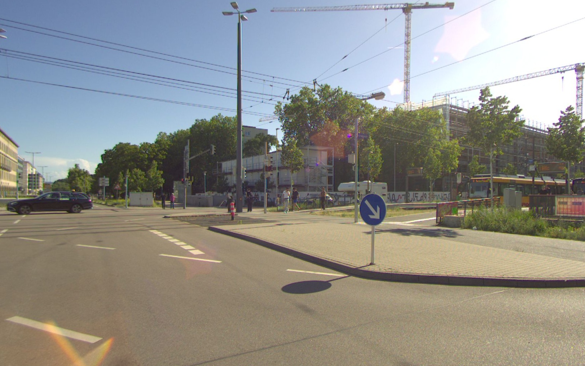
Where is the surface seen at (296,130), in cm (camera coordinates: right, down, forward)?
(83, -1062, 7515)

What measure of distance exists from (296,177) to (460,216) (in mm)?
39928

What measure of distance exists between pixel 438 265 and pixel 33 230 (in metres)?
12.1

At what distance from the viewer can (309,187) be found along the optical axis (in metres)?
56.3

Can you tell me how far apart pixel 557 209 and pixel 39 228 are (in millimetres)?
20289

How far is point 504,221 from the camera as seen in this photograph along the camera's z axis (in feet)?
47.9

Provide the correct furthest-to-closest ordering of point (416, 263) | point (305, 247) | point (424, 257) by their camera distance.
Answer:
point (305, 247)
point (424, 257)
point (416, 263)

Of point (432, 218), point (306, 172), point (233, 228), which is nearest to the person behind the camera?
point (233, 228)

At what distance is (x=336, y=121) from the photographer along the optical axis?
63.9 m

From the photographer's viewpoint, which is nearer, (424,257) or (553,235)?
(424,257)

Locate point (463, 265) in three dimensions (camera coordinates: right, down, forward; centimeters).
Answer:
(312, 145, 653)

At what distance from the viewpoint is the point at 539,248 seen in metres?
9.06

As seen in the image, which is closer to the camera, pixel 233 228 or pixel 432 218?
pixel 233 228

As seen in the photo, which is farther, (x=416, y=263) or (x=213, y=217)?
(x=213, y=217)

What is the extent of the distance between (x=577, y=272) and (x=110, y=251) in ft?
29.8

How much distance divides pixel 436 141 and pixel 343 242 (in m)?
63.3

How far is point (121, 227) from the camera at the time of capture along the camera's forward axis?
1240 centimetres

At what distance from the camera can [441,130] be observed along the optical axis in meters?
71.2

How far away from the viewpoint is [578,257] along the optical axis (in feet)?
26.1

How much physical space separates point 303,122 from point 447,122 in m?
34.6

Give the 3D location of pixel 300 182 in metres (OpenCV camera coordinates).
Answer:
(1.19, -0.10, 51.83)

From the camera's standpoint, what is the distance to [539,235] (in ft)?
40.2

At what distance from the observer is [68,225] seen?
1270cm
